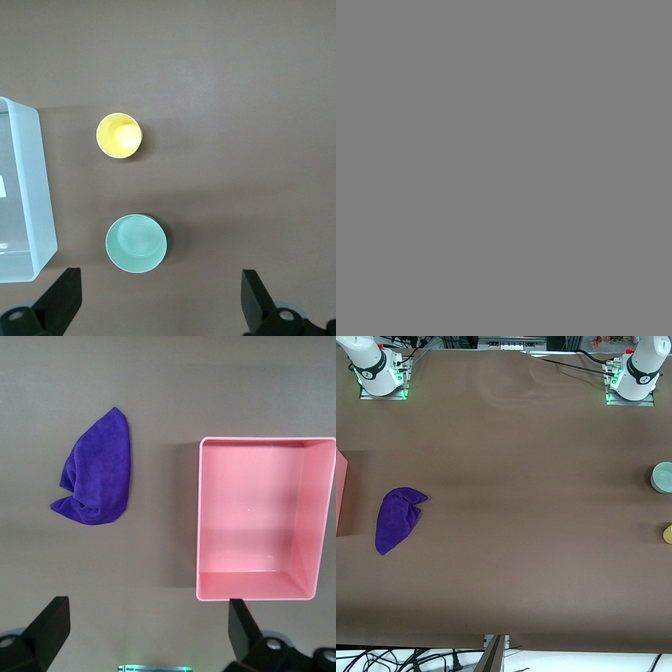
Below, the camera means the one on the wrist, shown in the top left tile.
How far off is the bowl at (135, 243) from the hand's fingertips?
437 millimetres

